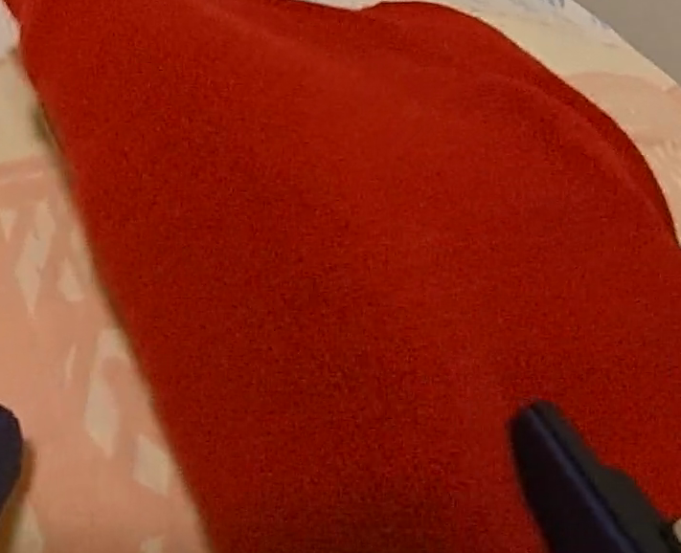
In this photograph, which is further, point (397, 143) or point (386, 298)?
point (397, 143)

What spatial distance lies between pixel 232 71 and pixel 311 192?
0.134 ft

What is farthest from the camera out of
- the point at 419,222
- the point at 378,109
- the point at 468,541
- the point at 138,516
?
the point at 378,109

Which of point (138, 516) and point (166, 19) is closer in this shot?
point (138, 516)

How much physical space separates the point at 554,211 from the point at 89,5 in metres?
0.146

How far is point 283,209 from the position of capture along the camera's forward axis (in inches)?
4.53

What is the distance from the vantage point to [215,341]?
11.1 cm

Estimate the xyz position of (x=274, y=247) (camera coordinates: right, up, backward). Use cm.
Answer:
(-1.3, 0.6, -11.2)

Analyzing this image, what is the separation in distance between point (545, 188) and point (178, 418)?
0.379 ft

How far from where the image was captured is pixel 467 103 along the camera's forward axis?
18.1cm

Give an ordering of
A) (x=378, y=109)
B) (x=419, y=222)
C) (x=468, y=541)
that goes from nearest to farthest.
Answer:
(x=468, y=541), (x=419, y=222), (x=378, y=109)

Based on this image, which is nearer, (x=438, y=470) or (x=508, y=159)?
(x=438, y=470)

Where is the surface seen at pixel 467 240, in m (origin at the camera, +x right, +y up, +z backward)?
(0.031, 0.008, -0.140)

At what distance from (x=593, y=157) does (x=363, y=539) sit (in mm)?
137

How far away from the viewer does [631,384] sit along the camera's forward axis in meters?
0.130

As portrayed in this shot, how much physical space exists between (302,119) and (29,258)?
3.39 inches

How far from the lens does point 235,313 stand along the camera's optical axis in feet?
0.364

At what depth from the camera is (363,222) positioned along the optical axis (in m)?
0.116

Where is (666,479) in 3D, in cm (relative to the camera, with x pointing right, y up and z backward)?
(7.9, -4.8, -11.8)

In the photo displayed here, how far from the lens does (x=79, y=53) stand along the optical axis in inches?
5.59

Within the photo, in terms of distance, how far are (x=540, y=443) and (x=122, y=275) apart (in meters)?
0.095

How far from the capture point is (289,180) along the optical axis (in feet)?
0.386

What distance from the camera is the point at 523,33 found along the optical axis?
1.215 ft
